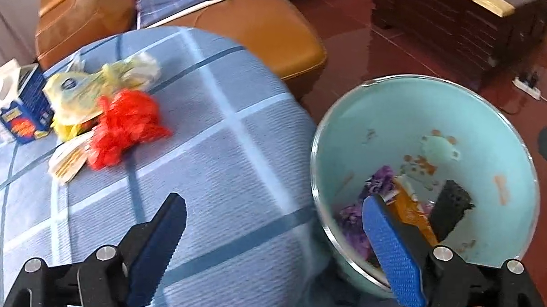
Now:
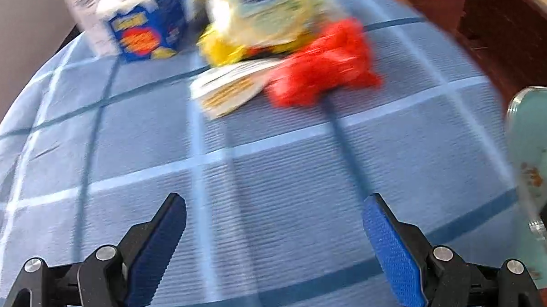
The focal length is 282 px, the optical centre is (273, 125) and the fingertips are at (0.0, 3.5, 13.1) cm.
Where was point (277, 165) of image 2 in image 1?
[93, 216]
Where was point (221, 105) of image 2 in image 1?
[66, 173]
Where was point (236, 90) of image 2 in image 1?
[73, 160]
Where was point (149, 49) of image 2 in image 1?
[31, 132]
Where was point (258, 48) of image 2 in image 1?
[86, 121]
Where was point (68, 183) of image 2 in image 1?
out of view
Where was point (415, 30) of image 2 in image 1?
[223, 63]
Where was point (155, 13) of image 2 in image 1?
[24, 106]
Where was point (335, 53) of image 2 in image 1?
[120, 118]
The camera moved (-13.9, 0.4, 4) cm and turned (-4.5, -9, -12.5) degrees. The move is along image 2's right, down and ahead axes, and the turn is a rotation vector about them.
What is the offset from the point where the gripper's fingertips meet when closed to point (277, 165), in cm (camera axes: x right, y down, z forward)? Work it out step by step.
Match in image 1: (93, 216)
Lens distortion: too large to triangulate
Depth: about 18.8 cm
Right of the camera = (x - centre x) * depth / focal length = (277 - 273) * 18.8 / 282 = 0.3 cm
Down from the camera = (y - centre y) * depth / focal length = (165 - 125) * 18.8 / 282 = 2.7 cm
Offset = (right, down, depth) - fingertips = (0.3, 2.7, 18.8) - (0.0, 3.5, 13.1) = (0.3, -0.8, 5.7) cm
Between the fingers? no
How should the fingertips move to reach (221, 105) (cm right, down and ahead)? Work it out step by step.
Match in image 1: (66, 173)
Lens distortion: too large to triangulate
Depth: about 22.1 cm
Right of the camera = (x - centre x) * depth / focal length = (221 - 273) * 22.1 / 282 = -4.1 cm
Down from the camera = (y - centre y) * depth / focal length = (105 - 125) * 22.1 / 282 = -1.6 cm
Offset = (right, down, depth) - fingertips = (-4.1, -1.6, 22.1) - (0.0, 3.5, 13.1) = (-4.1, -5.1, 9.0) cm
Between the fingers? no
